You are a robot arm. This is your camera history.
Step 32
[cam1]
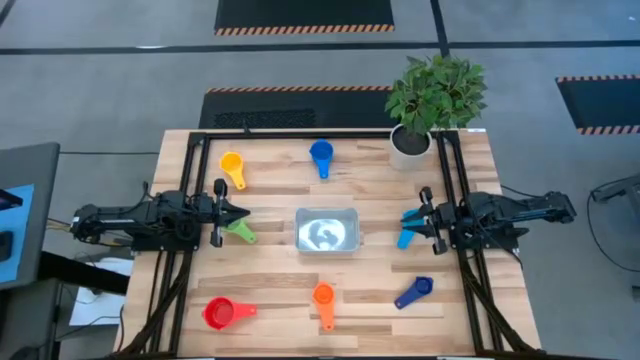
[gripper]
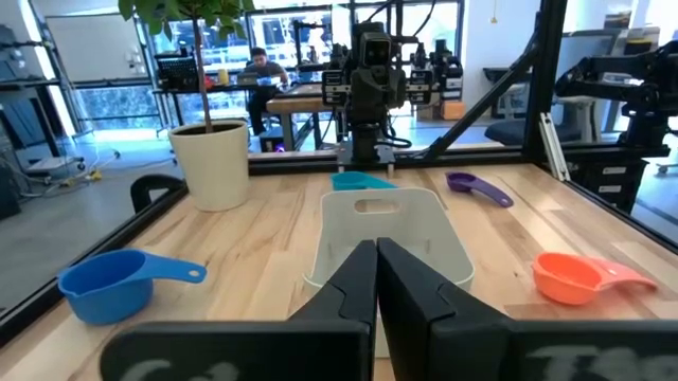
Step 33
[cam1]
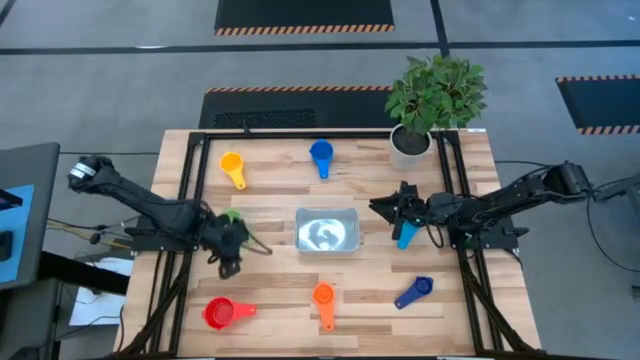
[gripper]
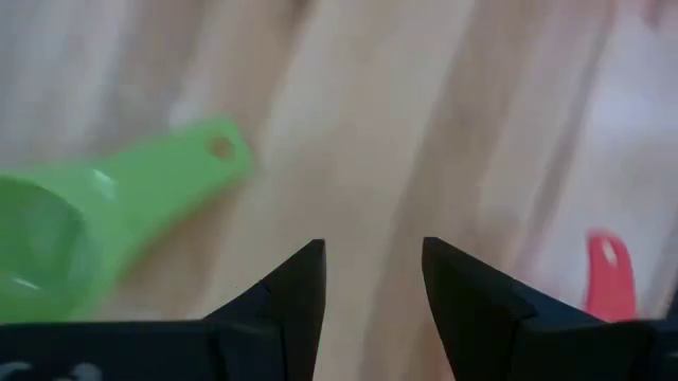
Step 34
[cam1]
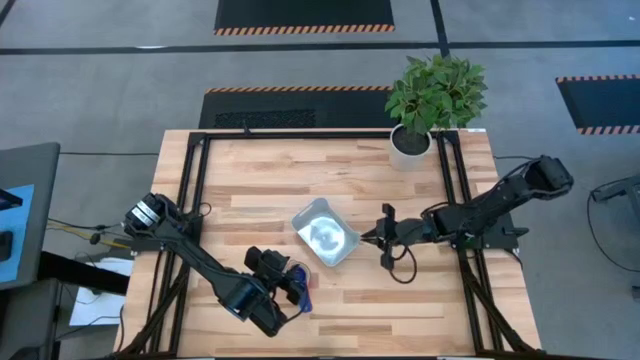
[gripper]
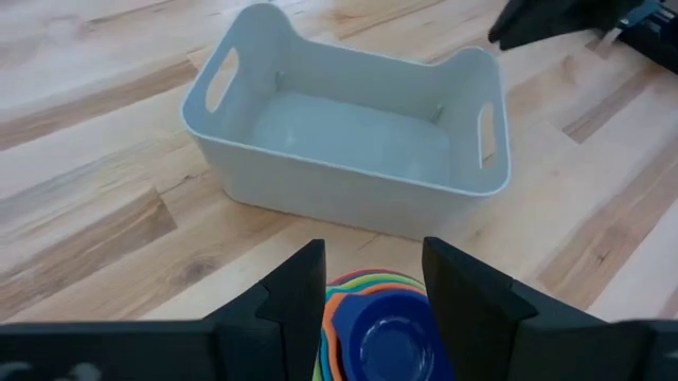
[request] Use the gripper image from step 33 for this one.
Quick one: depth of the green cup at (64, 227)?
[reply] Approximately 0.16m
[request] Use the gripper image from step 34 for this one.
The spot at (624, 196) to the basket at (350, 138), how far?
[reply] Approximately 0.26m
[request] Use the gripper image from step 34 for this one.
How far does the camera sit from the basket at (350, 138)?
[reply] Approximately 0.30m
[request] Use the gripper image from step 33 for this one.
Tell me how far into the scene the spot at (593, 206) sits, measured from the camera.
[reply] Approximately 0.24m
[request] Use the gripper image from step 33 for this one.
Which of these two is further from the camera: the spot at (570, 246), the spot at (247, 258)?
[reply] The spot at (570, 246)
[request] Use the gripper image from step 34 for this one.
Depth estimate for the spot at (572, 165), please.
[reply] Approximately 0.32m
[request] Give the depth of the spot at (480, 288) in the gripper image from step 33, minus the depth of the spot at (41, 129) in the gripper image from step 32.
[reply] -3.77m
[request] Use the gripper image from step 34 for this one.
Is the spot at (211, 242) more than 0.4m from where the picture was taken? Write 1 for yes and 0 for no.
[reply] 0
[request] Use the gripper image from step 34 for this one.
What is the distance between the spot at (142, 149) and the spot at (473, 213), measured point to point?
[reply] Approximately 0.27m
